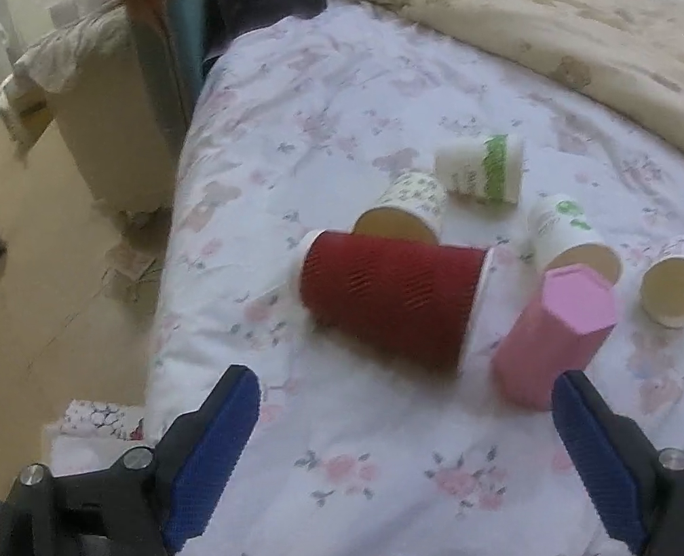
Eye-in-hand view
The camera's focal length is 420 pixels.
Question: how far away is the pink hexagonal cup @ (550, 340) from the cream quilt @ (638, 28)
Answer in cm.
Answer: 88.0

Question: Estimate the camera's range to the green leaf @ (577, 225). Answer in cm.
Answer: 28.8

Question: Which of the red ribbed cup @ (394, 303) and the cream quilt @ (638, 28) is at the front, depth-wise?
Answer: red ribbed cup

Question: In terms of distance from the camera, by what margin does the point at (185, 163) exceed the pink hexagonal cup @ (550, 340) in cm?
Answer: 24.6

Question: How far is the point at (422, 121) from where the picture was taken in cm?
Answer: 48.3

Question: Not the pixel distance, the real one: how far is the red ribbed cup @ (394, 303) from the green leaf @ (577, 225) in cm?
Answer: 16.4

